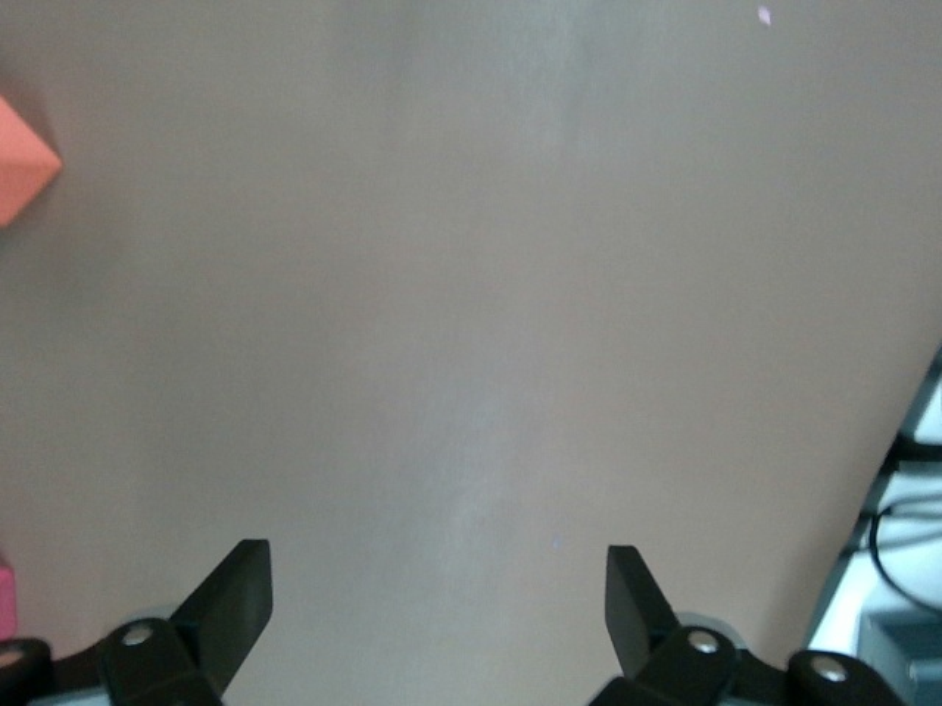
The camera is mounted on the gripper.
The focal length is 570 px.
How far should you strafe to line up with the orange block? Reply in plain English.
My estimate is 25.0 cm left.
Robot, how far forward along the tool axis is the orange block from your fingertips? Reply in plain English.
The orange block is 18.1 cm ahead.
Need the vertical delta between the gripper's pointing axis and the orange block in tool coordinates. Reply in plain English.
Should be 16.0 cm up.
